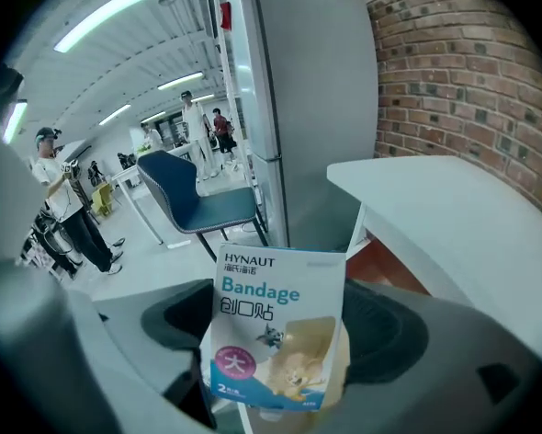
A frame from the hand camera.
Tell me how far into the scene the surface at (283,190) sits, measured from the camera. Answer in inches. Number only. 21
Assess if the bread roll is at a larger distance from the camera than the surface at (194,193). not visible
Depth-wise, the bandage box or the surface at (335,125): which comes first? bandage box
Depth estimate for the surface at (391,142), please. Answer in inches. Number only. 19
